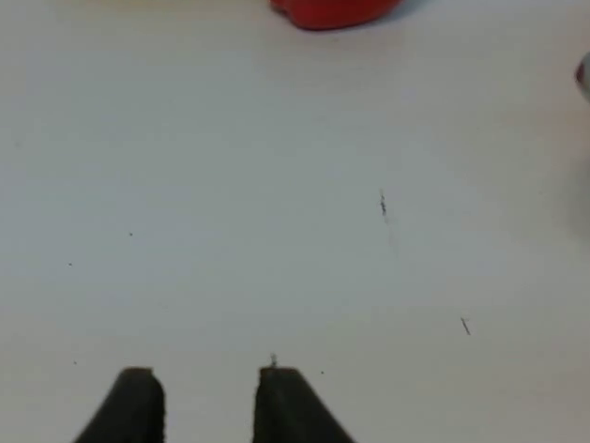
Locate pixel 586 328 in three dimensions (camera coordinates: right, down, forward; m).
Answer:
(0.107, 0.039, 0.330)

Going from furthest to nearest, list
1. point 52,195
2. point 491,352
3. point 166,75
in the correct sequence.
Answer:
point 166,75 > point 52,195 > point 491,352

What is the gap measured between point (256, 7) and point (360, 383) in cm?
26.0

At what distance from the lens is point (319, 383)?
297 mm

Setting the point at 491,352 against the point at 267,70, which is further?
the point at 267,70

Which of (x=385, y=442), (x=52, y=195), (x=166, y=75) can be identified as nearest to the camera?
(x=385, y=442)

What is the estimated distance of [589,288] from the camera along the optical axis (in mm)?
345

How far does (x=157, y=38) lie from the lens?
1.478 ft

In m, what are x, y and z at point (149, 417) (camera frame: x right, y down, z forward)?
(-0.017, 0.023, 0.097)

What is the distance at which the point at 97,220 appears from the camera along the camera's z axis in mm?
343

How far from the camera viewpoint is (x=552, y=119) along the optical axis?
0.428 m

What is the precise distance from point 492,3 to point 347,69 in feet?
0.393

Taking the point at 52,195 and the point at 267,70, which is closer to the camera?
the point at 52,195

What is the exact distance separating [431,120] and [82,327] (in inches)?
7.98

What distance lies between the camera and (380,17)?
486mm

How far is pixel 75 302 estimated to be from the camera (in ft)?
1.019

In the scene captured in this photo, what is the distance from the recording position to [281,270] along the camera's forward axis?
33.4cm

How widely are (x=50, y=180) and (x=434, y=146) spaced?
176 mm

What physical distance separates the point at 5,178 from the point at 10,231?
0.109ft

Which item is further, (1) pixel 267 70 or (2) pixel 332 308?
(1) pixel 267 70

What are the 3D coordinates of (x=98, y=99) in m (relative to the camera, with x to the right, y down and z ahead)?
(-0.095, -0.060, 0.404)

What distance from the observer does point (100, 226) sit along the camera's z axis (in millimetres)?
341

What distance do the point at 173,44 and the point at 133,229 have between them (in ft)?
0.472
